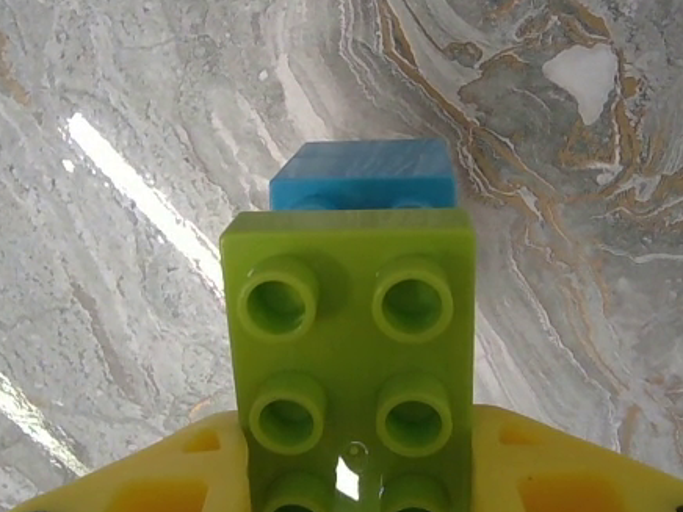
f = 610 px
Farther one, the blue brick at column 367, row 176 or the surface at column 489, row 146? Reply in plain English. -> Ranking the blue brick at column 367, row 176 and the surface at column 489, row 146 by depth, the farther comes out as the surface at column 489, row 146.
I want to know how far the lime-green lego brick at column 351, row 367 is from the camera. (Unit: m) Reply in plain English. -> Relative to the camera, the lime-green lego brick at column 351, row 367 sits at a depth of 0.082 m.
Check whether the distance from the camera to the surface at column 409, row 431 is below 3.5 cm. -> No.
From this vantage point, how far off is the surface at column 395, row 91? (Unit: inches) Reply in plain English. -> In camera coordinates, the surface at column 395, row 91 has a depth of 6.6 in.
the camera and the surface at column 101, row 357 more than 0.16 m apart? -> Yes.
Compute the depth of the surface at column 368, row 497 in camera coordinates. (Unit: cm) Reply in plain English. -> Along the camera's viewing axis, the surface at column 368, row 497 is 8.8 cm out.
